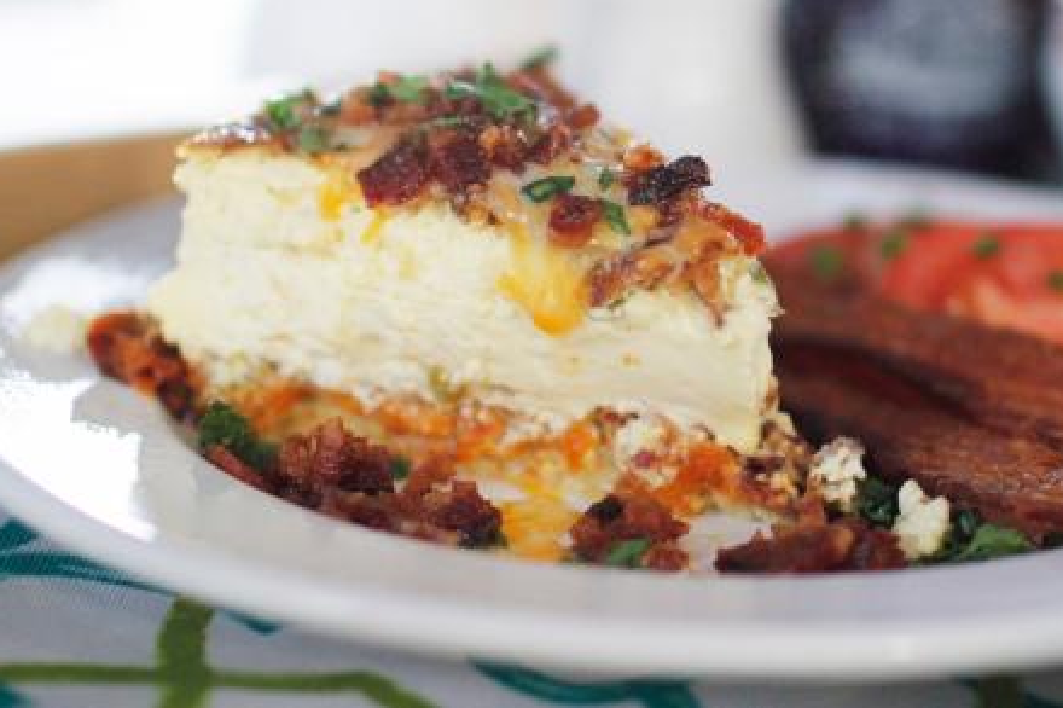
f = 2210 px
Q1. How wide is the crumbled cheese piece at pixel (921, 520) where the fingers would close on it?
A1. 8 millimeters.

